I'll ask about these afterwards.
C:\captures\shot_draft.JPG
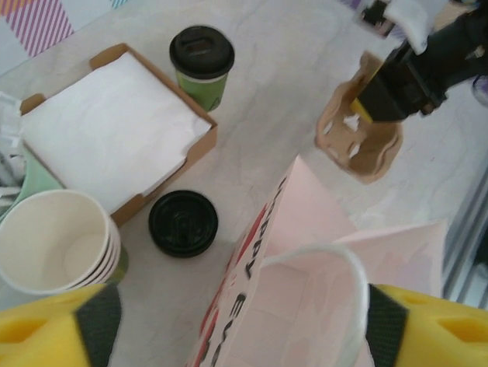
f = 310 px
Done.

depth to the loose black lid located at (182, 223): 41 cm
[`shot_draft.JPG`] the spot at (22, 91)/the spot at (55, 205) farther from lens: the spot at (22, 91)
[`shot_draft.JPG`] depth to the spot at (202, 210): 41 cm
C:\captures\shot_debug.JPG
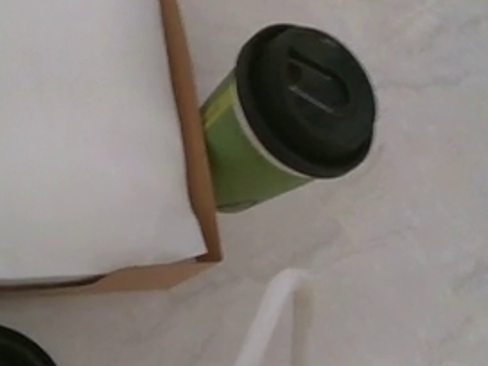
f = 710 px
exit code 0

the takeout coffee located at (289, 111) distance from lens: 35 cm
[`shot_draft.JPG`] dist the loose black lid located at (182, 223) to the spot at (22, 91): 34 cm
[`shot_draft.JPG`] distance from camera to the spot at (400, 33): 66 cm
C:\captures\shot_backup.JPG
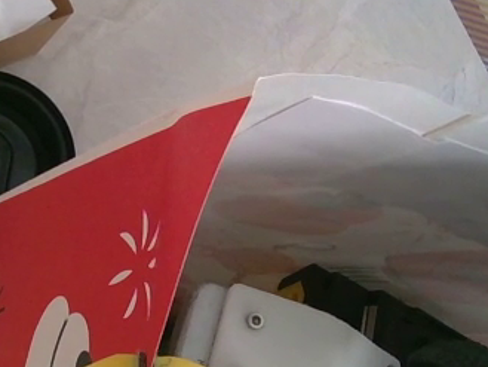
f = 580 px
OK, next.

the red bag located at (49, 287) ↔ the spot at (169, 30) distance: 31 cm
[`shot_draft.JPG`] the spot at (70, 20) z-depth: 51 cm
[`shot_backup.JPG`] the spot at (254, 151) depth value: 17 cm
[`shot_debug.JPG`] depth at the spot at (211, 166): 40 cm
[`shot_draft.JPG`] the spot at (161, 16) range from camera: 58 cm
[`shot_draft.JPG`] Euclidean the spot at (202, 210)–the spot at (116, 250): 15 cm
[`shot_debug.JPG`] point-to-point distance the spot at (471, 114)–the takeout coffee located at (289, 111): 36 cm
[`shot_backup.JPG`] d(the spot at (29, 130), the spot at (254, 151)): 20 cm
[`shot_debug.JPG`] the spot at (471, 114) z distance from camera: 66 cm
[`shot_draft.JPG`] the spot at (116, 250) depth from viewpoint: 29 cm
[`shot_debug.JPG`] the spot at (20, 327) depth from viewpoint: 36 cm
